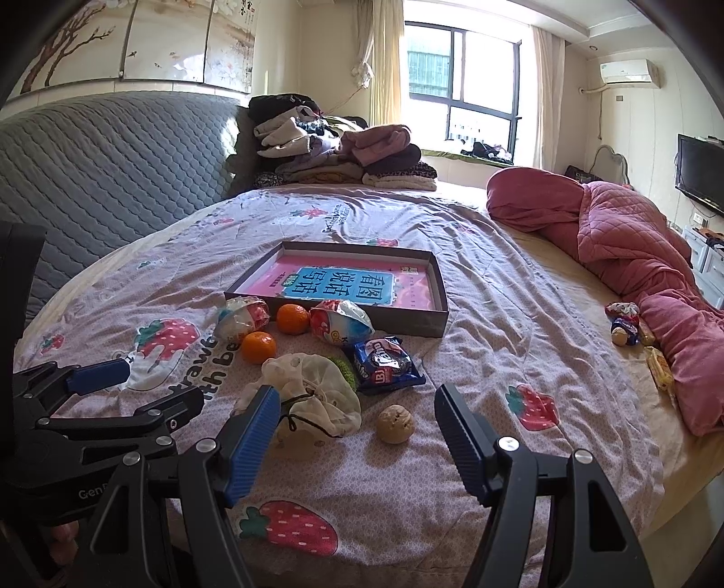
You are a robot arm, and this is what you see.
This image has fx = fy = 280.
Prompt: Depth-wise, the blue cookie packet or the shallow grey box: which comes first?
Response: The blue cookie packet.

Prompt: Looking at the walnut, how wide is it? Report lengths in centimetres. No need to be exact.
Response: About 3 cm.

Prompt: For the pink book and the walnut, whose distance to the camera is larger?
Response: The pink book.

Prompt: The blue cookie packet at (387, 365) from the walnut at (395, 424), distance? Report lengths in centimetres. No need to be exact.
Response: About 6 cm.

